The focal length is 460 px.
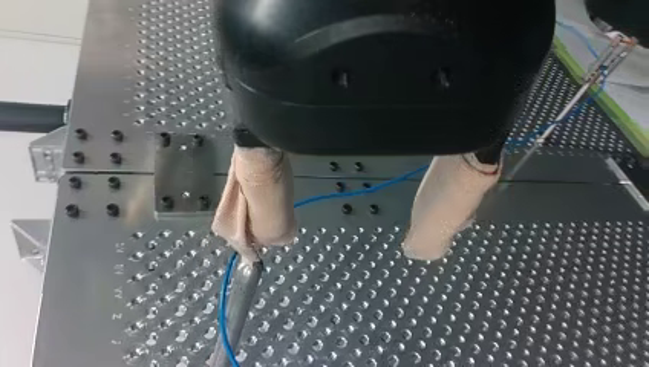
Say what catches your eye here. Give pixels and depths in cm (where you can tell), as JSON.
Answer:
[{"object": "bolted bracket", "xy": [182, 175], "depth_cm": 42.9}, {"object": "metal post", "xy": [238, 302]}, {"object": "blue cable", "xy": [368, 190]}]

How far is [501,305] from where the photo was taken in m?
0.443

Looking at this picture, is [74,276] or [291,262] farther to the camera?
[291,262]

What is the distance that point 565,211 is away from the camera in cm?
57.0

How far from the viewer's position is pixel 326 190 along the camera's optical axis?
47.6cm

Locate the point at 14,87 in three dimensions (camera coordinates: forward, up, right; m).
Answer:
(0.569, 0.135, -0.386)

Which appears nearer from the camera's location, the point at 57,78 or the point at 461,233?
the point at 461,233

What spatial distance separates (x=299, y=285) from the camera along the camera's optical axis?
0.393 meters

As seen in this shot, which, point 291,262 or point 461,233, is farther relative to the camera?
point 461,233

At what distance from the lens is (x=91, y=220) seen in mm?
377

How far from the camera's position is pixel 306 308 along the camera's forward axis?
0.381 meters

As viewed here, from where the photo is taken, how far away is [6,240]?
1.307 ft

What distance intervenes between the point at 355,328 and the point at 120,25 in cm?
44.7

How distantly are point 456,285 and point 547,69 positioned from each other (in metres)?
0.562

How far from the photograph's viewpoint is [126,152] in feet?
1.419

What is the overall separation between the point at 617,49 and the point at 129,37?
58.9cm

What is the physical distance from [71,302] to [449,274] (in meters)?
0.321

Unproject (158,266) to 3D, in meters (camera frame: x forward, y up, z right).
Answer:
(0.368, -0.054, -0.135)
